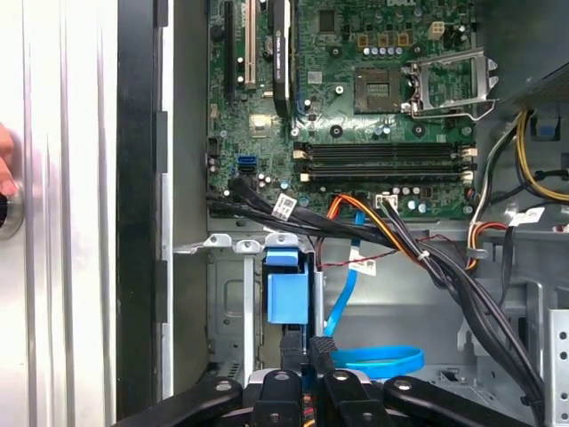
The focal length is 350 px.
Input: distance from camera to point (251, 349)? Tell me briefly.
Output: Close to 19.0cm.
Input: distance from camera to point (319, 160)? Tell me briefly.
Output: Close to 31.7cm.
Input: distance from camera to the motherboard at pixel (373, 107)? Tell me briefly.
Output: Close to 32.6cm.
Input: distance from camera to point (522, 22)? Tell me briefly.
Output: Close to 26.2cm.
